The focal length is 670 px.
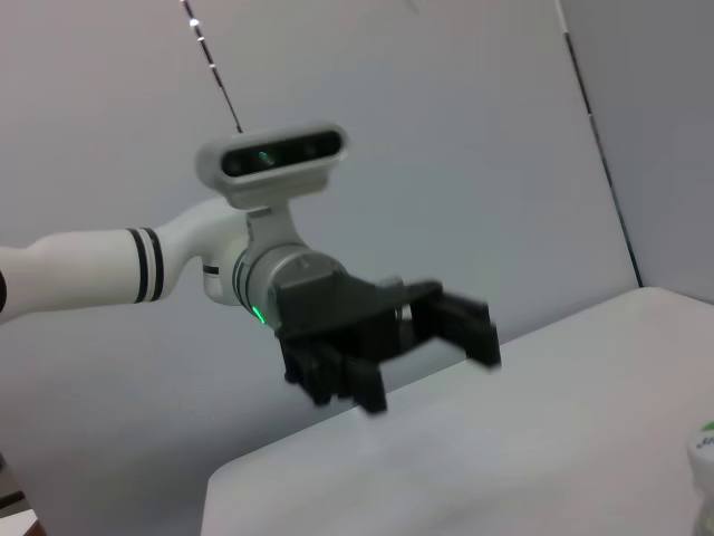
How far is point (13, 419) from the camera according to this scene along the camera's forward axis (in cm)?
76.8

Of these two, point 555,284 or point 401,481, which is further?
point 555,284

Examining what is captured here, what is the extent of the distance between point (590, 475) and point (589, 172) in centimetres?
44.2

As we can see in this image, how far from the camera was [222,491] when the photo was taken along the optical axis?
726 mm

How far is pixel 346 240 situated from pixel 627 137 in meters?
0.34

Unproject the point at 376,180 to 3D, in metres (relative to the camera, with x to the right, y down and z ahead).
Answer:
(0.014, -0.108, 0.812)

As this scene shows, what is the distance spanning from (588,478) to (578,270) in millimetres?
394

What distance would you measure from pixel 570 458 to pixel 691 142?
1.126ft

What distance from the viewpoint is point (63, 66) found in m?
0.72

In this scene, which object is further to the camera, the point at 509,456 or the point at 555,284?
the point at 555,284

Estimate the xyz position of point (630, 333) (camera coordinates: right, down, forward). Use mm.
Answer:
(290, 69, 742)

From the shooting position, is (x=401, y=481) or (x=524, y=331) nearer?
(x=401, y=481)

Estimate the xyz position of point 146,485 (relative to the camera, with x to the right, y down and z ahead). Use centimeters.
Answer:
(-25.9, 25.6, 81.1)

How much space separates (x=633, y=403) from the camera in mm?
609

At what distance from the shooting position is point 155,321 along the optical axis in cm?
78.0

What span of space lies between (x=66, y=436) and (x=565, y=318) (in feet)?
2.00

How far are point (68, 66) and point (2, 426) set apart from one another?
40.4 centimetres

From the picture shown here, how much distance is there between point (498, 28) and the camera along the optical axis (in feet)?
2.65

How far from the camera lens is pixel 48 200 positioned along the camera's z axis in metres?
0.73

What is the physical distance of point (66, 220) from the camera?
74.3 centimetres

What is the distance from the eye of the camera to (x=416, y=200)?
82.6cm
